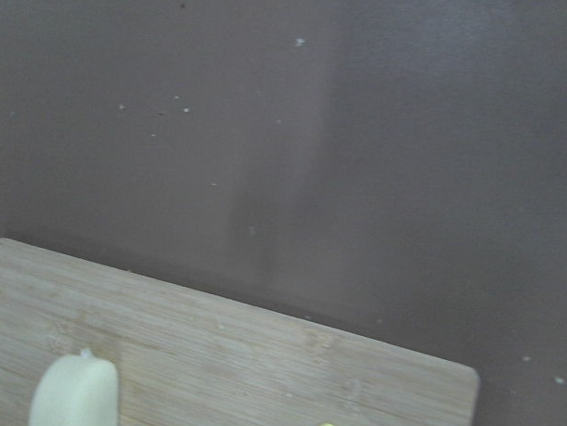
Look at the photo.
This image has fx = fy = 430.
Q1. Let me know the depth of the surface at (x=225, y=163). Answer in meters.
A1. It's 0.288 m away.

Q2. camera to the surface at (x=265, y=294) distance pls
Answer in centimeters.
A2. I'd estimate 27.6 cm.

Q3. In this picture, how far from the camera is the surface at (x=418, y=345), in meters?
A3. It's 0.254 m away.

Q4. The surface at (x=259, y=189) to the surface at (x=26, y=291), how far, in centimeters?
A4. The distance is about 17.8 cm.

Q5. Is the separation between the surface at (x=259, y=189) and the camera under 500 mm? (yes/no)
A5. yes

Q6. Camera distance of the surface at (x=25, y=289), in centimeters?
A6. The camera is 29.6 cm from the surface at (x=25, y=289).

